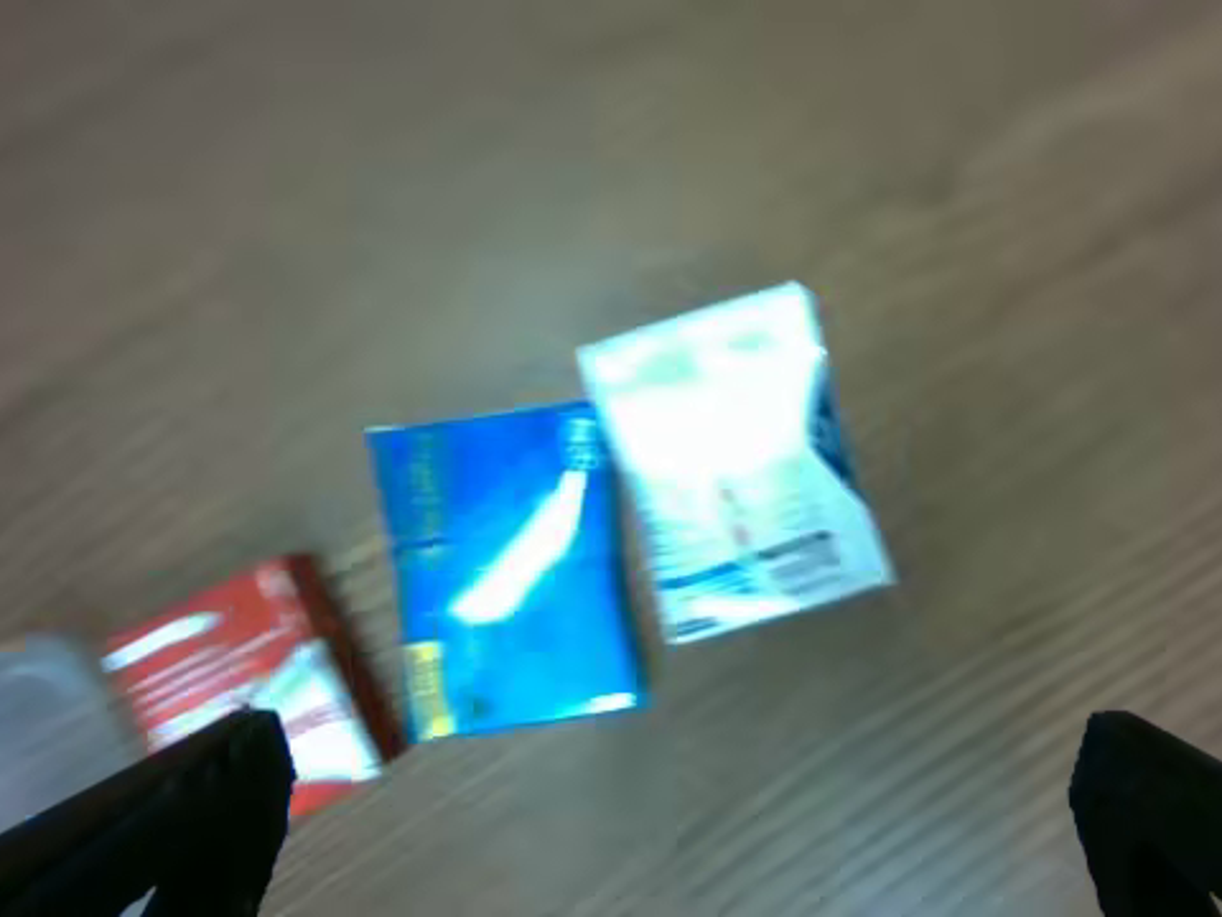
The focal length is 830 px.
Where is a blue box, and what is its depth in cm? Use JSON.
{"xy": [507, 566], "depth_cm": 29.8}
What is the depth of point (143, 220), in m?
0.334
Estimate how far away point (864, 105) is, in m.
0.333
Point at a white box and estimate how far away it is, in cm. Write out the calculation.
Pixel: (731, 459)
Edge pixels: (689, 311), (779, 616)
Apparent size = sqrt((779 - 689)**2 + (616 - 311)**2) = 318 px
Real size ~ 11.2 cm
Depth = focal length * real size / apparent size = 830 * 11.2 / 318 = 29.2 cm
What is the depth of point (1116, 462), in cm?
32.6
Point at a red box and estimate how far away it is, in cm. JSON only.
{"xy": [245, 676], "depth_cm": 29.7}
